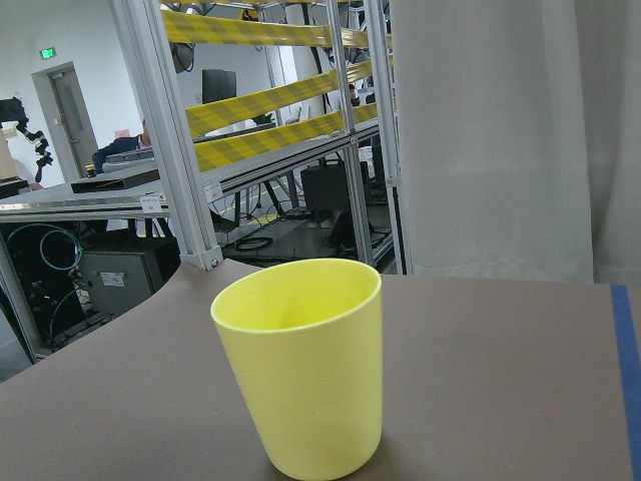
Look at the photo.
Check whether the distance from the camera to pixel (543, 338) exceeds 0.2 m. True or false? True.
